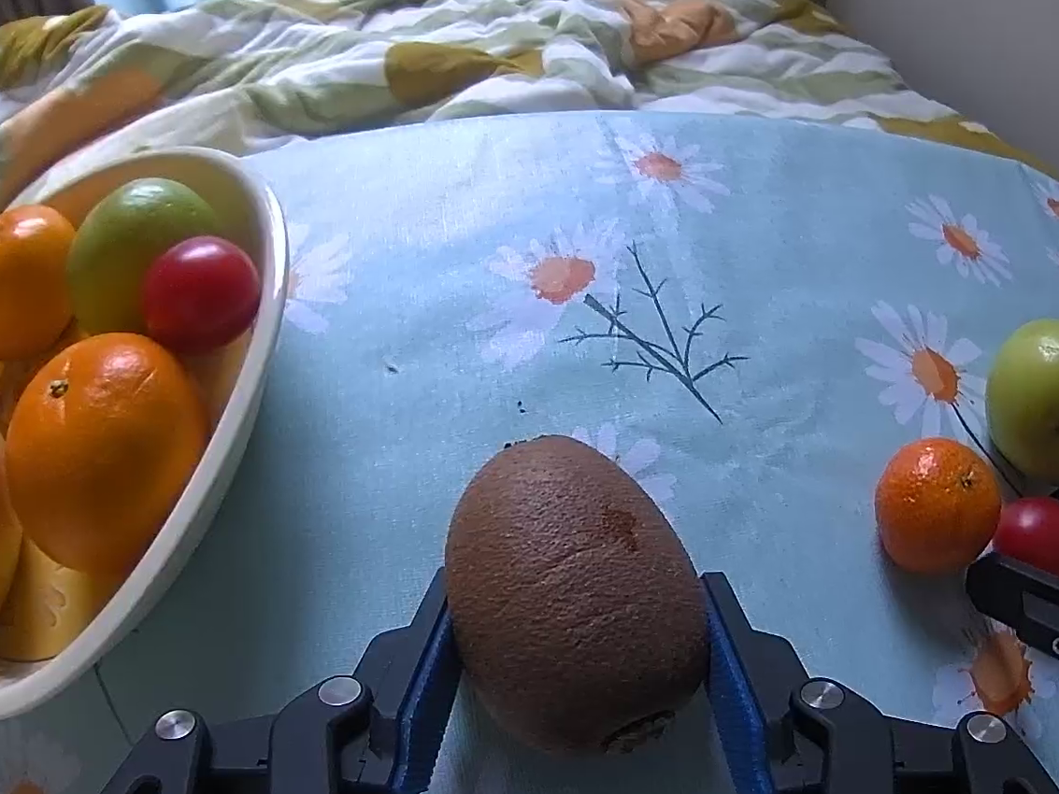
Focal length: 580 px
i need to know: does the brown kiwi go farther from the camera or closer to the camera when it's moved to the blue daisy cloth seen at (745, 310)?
farther
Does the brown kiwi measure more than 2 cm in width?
yes
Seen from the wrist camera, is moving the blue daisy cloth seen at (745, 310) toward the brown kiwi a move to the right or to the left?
left
